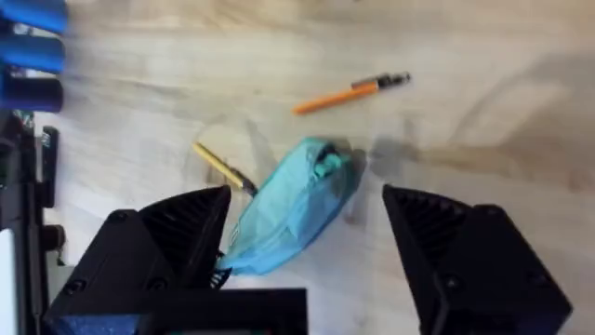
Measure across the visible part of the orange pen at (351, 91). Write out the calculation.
Physical size ≈ 14.3 cm
Edges: (292, 110), (408, 74)
Size in pixels = √((408 − 292)² + (110 − 74)²) = 121 px
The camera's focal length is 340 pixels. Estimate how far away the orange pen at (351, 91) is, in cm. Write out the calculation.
Depth = focal length × physical size ÷ size in pixels = 340 × 14.3 ÷ 121 = 40.2 cm
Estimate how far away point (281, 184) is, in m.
0.373
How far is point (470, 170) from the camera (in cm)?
33.6
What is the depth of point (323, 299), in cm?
43.9
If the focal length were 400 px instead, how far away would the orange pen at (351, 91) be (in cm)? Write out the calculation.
Depth = focal length × physical size ÷ size in pixels = 400 × 14.3 ÷ 121 = 47.3 cm
